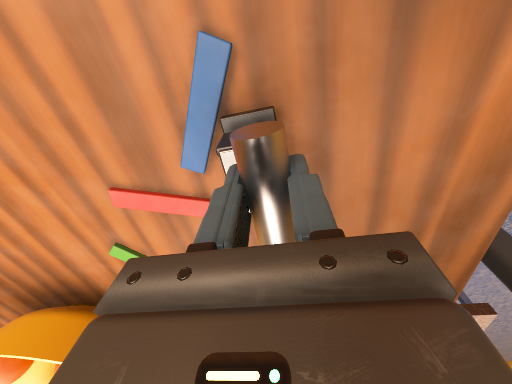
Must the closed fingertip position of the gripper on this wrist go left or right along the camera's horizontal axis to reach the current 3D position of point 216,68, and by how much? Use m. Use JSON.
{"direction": "left", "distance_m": 0.040}

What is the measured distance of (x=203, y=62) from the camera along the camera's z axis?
0.538 ft

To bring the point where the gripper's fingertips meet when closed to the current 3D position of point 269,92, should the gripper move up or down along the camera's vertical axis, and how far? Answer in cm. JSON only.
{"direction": "up", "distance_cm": 7.4}

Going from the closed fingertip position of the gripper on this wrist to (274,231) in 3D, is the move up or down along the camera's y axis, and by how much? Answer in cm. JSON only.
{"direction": "down", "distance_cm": 3.8}

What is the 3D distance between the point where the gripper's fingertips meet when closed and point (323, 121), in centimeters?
8.5

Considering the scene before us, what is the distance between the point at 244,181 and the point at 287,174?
0.085 feet

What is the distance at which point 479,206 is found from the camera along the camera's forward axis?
0.776ft

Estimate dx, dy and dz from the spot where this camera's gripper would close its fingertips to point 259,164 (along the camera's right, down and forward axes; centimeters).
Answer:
(-0.7, -0.3, -3.9)

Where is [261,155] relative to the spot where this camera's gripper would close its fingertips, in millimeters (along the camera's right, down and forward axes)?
(-6, -8, -42)

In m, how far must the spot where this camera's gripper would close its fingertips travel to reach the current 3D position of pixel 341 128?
0.10

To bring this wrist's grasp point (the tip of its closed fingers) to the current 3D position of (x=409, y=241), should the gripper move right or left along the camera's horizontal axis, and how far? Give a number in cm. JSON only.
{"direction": "right", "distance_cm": 3.4}

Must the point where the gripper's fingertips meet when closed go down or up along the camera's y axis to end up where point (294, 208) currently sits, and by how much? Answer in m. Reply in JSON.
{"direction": "down", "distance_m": 0.019}

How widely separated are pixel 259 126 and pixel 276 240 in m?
0.07

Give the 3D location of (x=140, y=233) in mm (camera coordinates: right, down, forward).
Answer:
(-160, 58, 292)

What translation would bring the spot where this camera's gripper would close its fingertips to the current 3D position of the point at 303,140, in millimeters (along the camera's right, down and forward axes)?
(37, -38, 51)

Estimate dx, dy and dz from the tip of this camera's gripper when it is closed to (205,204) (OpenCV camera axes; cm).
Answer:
(-6.8, 2.6, 9.3)

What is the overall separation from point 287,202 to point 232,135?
0.172 feet

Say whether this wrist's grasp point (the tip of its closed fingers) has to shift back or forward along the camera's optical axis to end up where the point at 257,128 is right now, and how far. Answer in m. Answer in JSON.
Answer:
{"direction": "back", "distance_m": 0.032}

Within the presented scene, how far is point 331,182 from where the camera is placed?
229 mm

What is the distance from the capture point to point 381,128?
193 mm
